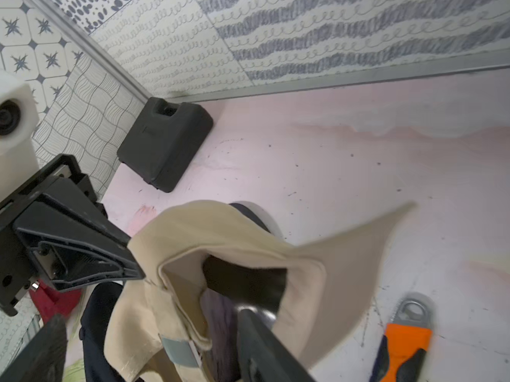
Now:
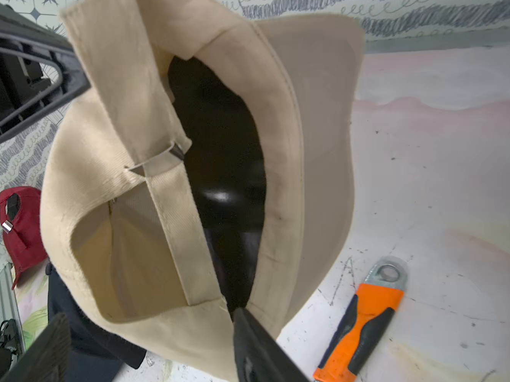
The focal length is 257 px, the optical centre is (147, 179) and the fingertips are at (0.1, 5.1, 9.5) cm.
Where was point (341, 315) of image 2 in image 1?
[373, 358]
